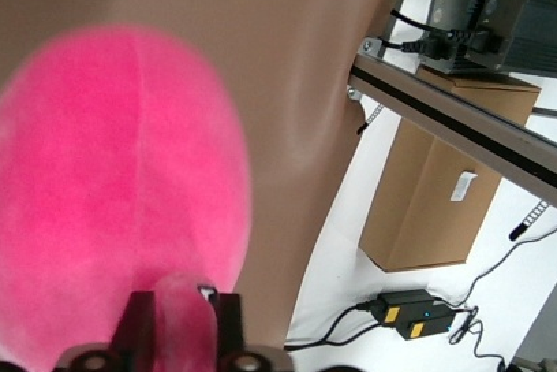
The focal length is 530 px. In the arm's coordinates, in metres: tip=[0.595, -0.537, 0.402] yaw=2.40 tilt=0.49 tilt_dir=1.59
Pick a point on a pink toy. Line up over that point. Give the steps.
Pink toy: pixel (98, 188)
Where the gripper would land: (186, 347)
Offset right in the image ≈ -0.015 m
Offset up in the image ≈ 0.035 m
Image right, in the arm's axes = (cos(yaw), sin(yaw)) = (cos(2.40), sin(2.40)) = (-0.737, 0.675)
Image up, in the arm's axes = (-sin(yaw), cos(yaw)) = (-0.675, -0.737)
Move = offset right × image right + offset up × image up = -0.015 × (-0.737, 0.675) + 0.035 × (-0.675, -0.737) = (-0.013, -0.036) m
Target = tip + move = (0.595, -0.537) + (-0.013, -0.036) = (0.582, -0.573) m
Distance to move = √((-0.013)² + (-0.036)²) = 0.038 m
Lined up already (within 0.02 m)? 0.038 ≥ 0.02, so no
